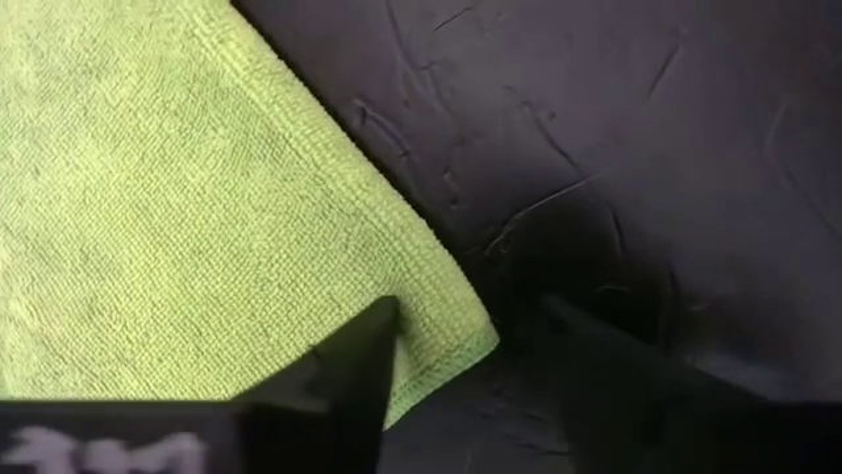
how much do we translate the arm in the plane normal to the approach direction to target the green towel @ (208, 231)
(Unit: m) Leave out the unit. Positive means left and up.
(0.068, 0.018)
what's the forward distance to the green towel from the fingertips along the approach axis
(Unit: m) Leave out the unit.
0.012
